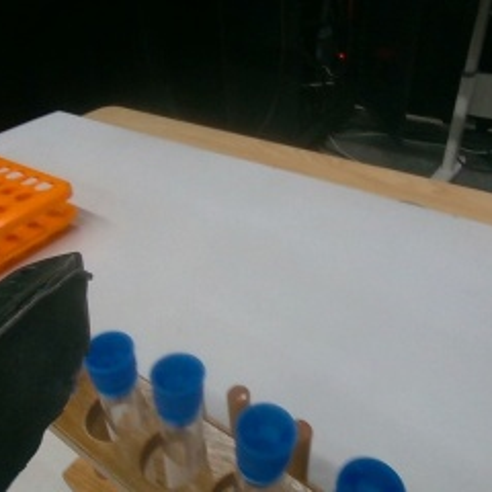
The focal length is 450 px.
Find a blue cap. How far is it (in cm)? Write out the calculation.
Pixel: (267, 433)
Opposite edges: (236, 444), (294, 444)
Size in the image = 294 - 236 = 58 px
Actual size ~ 1.5 cm
Depth = focal length * actual size / size in the image = 450 * 1.5 / 58 = 11.6 cm
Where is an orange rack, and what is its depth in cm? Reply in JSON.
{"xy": [7, 210], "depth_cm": 37.1}
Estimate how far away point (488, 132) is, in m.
2.026
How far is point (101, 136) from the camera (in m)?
0.609
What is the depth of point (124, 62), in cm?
161.8
